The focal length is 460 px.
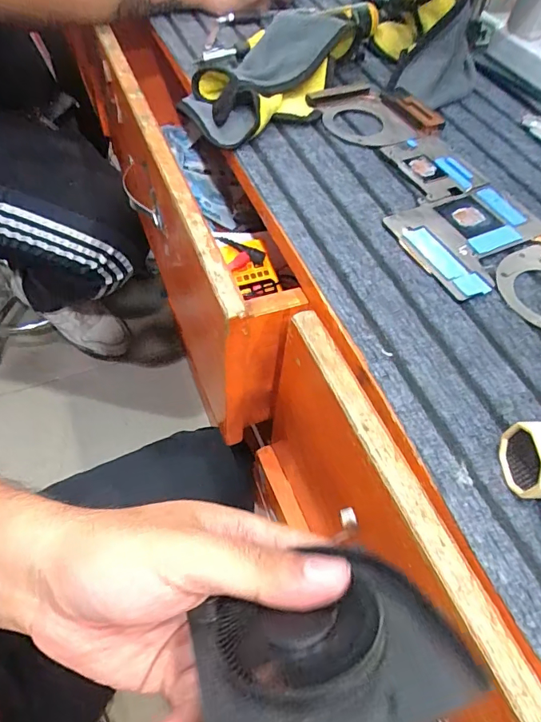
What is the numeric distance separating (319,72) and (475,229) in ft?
0.792

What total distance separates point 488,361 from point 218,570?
218 millimetres

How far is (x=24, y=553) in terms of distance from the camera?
0.631 ft

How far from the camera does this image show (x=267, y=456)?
48.1cm

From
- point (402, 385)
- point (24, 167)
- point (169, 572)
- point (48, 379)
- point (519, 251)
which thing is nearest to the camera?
point (169, 572)

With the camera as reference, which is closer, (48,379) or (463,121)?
(463,121)

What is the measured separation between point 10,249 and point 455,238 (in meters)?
0.657

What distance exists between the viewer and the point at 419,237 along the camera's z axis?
1.175 ft

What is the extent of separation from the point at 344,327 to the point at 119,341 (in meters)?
0.943

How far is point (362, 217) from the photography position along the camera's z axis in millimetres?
370

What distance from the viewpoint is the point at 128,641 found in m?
0.189

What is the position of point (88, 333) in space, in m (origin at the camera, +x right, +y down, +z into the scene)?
(-0.431, -0.066, 1.083)

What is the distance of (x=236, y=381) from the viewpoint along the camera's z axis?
38.6cm

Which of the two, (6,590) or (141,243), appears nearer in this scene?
(6,590)

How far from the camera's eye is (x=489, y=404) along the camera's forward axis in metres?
0.277

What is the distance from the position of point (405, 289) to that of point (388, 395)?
0.092 metres

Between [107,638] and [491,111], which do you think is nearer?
[107,638]

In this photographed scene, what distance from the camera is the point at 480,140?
0.459m

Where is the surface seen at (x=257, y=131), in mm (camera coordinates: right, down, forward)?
(-12, -207, 414)

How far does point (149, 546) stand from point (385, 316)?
21.1 centimetres

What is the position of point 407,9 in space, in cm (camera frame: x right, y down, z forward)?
(15.4, -39.3, 51.3)

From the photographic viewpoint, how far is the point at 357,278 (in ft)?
1.079

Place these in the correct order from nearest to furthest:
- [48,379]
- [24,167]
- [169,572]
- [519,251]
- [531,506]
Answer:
[169,572] < [531,506] < [519,251] < [24,167] < [48,379]
